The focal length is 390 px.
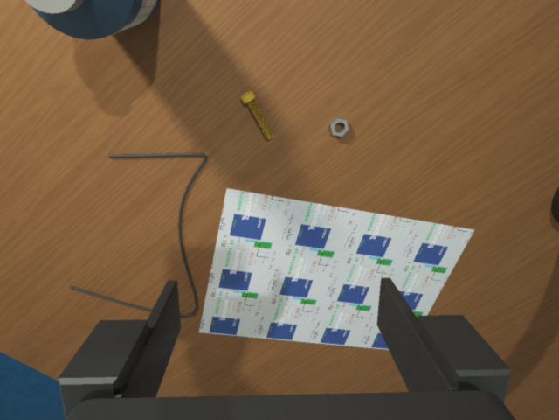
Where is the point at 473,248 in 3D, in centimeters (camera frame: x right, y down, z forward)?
(23.9, 4.7, 47.9)

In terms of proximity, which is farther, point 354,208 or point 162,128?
point 354,208

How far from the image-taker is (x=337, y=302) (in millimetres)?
500

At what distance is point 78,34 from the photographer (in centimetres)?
23.1

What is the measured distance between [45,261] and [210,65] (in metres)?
0.28

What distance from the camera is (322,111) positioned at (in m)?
0.38

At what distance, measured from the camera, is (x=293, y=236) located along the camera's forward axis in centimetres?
44.3

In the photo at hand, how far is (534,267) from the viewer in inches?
19.90

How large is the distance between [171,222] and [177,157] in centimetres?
7.6

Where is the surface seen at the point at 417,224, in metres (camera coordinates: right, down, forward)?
(0.161, 0.017, 0.452)

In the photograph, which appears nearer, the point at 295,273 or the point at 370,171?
the point at 370,171

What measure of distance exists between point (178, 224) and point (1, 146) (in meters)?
0.18

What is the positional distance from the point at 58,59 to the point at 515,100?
16.84 inches

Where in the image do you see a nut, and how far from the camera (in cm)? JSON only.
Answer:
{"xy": [342, 129], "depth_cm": 38.1}

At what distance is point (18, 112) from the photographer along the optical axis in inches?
13.68

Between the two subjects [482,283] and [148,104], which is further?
[482,283]

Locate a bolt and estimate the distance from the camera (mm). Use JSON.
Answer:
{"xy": [257, 113], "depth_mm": 360}

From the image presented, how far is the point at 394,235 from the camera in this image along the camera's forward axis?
45.7cm

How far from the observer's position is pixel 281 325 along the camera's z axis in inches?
20.08
